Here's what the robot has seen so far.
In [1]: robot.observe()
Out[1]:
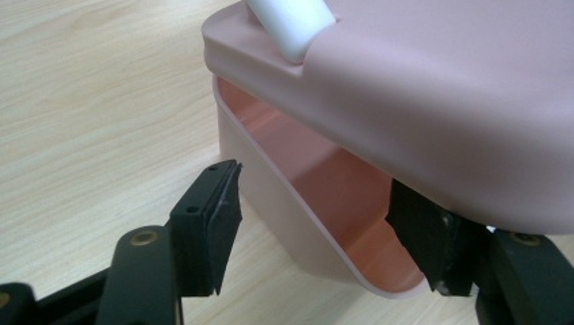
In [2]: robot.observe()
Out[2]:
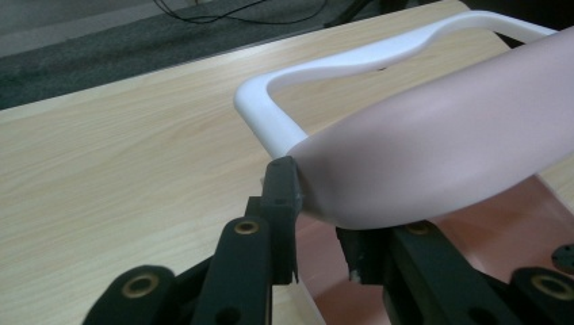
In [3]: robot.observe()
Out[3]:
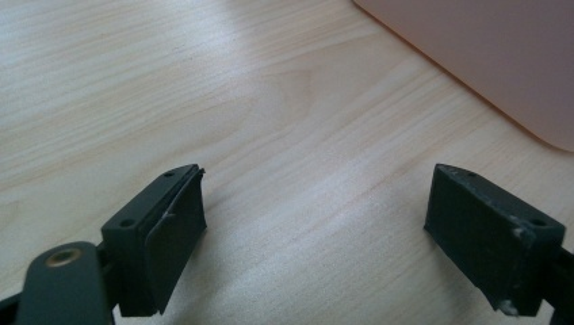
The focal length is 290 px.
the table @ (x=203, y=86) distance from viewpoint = 13.5 centimetres.
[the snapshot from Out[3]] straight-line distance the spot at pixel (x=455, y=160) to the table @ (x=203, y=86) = 11.3 centimetres.
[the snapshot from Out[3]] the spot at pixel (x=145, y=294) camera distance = 6.3 centimetres.
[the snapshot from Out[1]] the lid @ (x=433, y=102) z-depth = 5.8 centimetres.
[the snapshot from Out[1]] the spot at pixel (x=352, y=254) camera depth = 26.8 centimetres.
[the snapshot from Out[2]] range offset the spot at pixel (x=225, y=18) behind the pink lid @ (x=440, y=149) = 131.0 centimetres.
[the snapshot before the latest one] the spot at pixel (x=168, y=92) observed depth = 39.4 centimetres.
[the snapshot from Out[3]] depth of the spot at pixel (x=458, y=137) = 12.3 centimetres.
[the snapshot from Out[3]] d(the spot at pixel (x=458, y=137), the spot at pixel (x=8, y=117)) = 19.1 centimetres.
